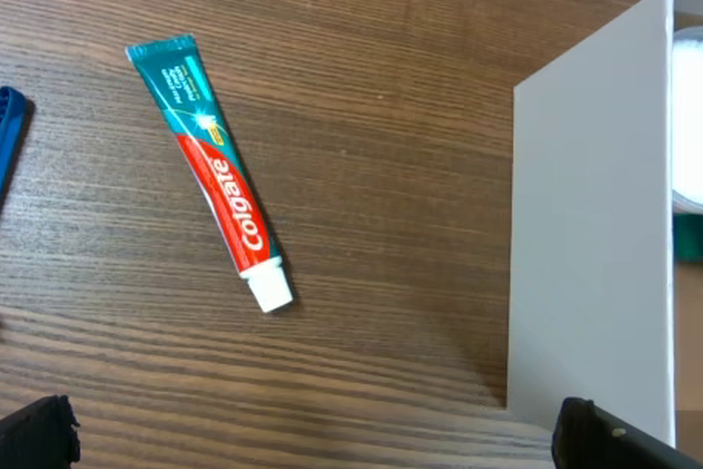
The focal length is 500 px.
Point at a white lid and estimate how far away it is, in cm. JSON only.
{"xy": [265, 281], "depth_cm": 23.7}
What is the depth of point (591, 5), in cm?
30.2
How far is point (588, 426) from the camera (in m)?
0.084
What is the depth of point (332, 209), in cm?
26.5
